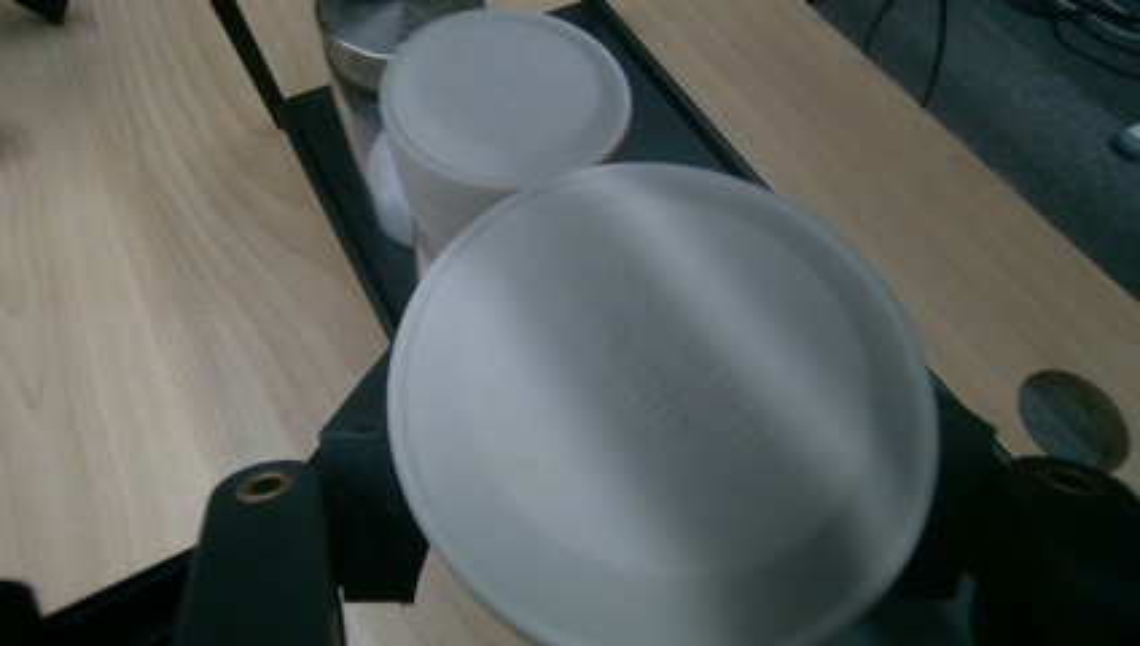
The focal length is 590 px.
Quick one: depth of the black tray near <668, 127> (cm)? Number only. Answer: 31.2
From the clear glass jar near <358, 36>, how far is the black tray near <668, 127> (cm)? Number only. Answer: 18.0
